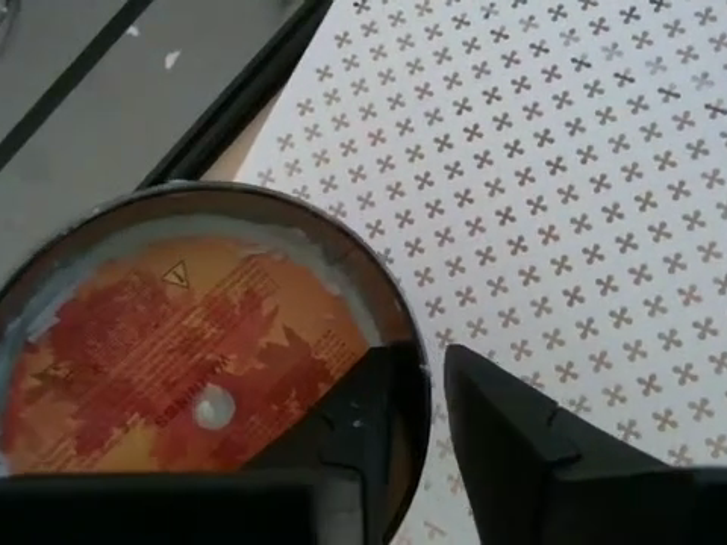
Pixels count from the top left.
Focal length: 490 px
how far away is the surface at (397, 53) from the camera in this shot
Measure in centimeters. Roughly 19.1 centimeters from the viewpoint.
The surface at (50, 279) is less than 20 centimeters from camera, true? yep
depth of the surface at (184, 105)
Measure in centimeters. The surface at (184, 105) sits about 140.9 centimeters away.
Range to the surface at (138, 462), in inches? Around 3.9 inches.
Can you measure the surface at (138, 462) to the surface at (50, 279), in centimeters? About 4.3 centimeters.
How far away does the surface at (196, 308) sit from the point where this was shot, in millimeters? 106 millimeters from the camera.
